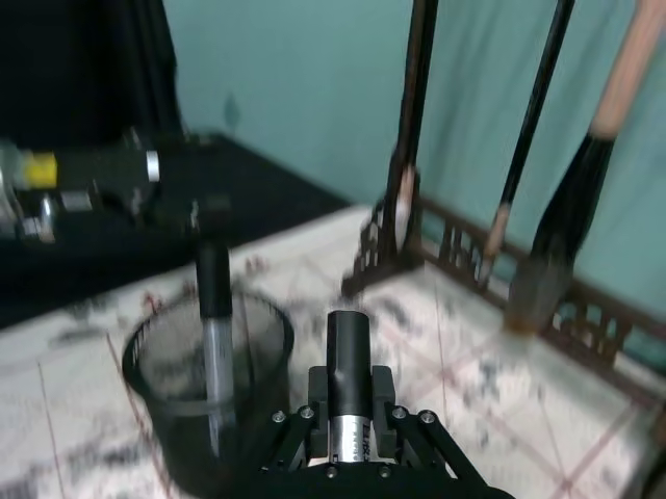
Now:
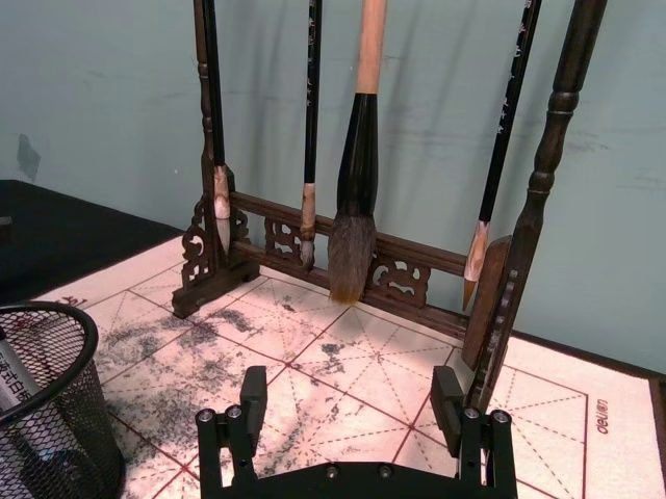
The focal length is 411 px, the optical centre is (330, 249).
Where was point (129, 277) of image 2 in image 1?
[306, 246]
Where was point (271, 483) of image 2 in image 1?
on the gripper
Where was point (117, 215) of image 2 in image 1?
[298, 177]
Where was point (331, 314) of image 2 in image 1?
[493, 328]
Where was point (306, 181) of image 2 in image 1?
[503, 201]
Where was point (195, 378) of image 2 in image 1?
hidden
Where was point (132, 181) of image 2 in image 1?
[315, 147]
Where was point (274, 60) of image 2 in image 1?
[482, 46]
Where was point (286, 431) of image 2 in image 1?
hidden
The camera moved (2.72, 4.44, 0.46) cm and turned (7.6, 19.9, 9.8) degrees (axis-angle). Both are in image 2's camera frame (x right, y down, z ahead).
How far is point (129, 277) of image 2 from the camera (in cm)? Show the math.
Same point in image 1: (306, 246)
Lens distortion: small
Corrected for the turn = (306, 246) rotated by (-7.6, -19.9, -9.8) degrees = (158, 321)
Disparity in y = 321 - 277 = 44 px
Pixels from centre = 321 - 249 = 72 px
Depth = (focal length × move down - pixels from centre × move ahead) / disparity = (411 × 4.44 - 72 × 0.46) / 44 = (1824.84 - 33.12) / 44 = 1791.72 / 44 = 40.7 cm
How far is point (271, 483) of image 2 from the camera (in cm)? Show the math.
Same point in image 1: it moves with the camera, so can't triangulate
Estimated depth ≈ 10.1 cm
